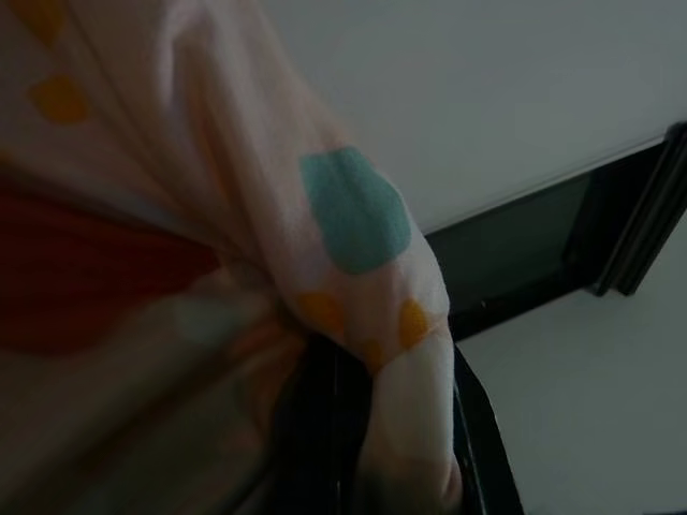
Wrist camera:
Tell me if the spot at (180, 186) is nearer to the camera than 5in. yes
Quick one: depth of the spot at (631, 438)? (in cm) Looks like 82.3cm.
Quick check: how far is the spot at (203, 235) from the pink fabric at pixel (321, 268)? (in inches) Around 1.1in.
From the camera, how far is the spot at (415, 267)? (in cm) Maybe 7.0cm.
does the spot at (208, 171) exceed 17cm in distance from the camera no
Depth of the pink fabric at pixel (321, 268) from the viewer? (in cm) I'd estimate 7.5cm.
